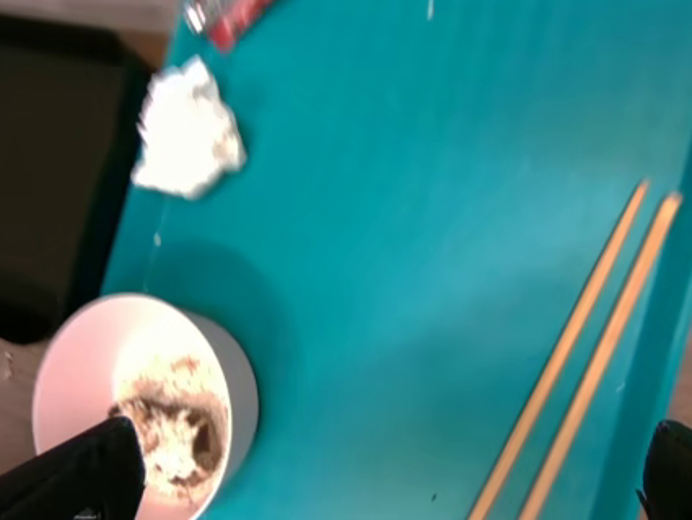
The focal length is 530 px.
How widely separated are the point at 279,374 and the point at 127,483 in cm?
20.3

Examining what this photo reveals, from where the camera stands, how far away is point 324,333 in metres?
0.288

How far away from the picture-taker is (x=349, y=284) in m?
0.285

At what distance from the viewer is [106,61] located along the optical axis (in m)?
0.355

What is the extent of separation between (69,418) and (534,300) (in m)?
0.254

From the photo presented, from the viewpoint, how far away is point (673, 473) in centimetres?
8.2

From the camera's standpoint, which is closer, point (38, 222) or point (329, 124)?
point (329, 124)

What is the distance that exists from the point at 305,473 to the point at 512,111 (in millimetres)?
219

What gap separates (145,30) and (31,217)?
0.145 metres

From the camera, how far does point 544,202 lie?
252 millimetres

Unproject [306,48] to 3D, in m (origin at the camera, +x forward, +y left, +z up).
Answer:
(0.305, 0.022, 0.122)

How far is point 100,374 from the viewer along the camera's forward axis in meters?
0.306

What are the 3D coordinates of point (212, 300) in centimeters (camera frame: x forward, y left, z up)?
(31.5, 7.7, -2.4)

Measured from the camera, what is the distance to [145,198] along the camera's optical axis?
327mm

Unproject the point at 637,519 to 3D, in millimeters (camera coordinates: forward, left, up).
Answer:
(219, -127, -113)

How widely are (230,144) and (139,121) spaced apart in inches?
2.51

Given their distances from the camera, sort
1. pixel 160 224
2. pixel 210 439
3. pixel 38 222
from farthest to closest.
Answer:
pixel 38 222 → pixel 160 224 → pixel 210 439

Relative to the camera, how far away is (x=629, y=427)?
0.229m

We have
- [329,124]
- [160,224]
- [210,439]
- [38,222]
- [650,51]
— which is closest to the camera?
[650,51]

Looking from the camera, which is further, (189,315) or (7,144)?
(7,144)

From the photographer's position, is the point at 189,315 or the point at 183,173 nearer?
the point at 189,315

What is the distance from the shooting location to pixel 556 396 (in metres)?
0.244

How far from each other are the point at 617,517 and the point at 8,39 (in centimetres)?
47.7
